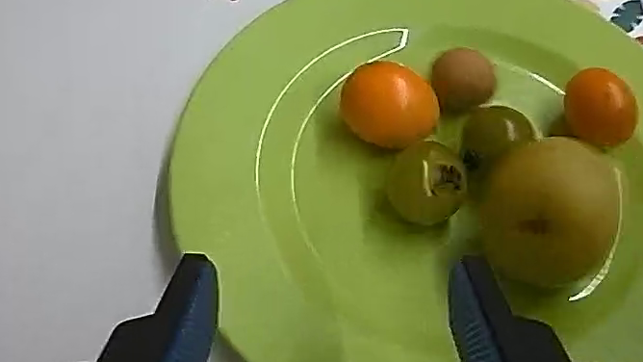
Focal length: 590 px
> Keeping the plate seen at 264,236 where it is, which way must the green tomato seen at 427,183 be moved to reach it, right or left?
left
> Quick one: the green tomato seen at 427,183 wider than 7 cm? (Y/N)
N
